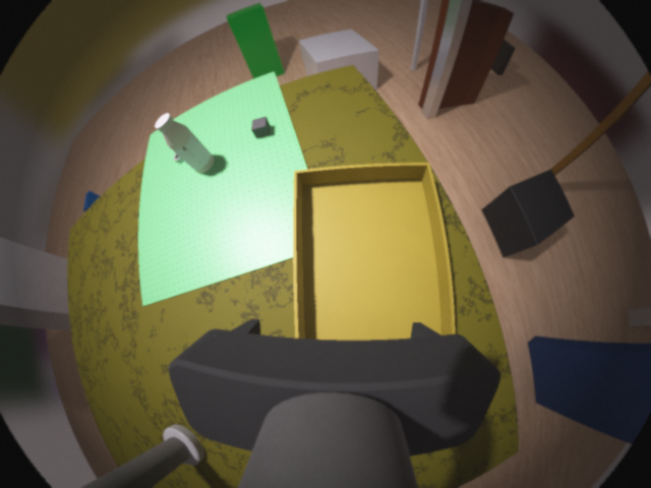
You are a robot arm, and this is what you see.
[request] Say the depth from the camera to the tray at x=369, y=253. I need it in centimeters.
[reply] 30.9 cm
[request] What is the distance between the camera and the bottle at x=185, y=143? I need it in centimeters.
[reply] 30.5 cm
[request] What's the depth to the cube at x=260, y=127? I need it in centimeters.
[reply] 36.1 cm
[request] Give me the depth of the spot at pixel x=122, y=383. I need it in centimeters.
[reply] 30.0 cm
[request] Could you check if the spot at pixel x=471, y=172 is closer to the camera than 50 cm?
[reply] no
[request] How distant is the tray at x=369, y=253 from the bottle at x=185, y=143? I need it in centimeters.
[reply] 34.5 cm
